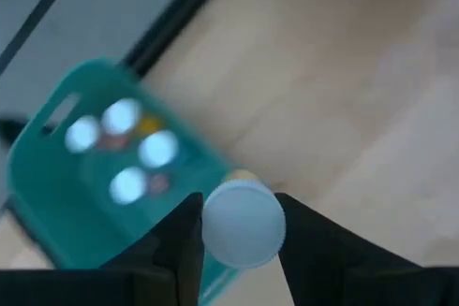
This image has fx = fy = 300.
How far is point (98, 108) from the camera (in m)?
0.286
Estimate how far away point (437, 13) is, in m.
0.248
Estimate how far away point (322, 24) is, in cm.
27.1
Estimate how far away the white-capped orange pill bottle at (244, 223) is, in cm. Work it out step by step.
True size: about 2.7 cm
Opposite edges: (244, 179), (244, 268)
Apparent size = 268 - 179 = 89 px
Depth = focal length * true size / apparent size = 300 * 2.7 / 89 = 9.1 cm
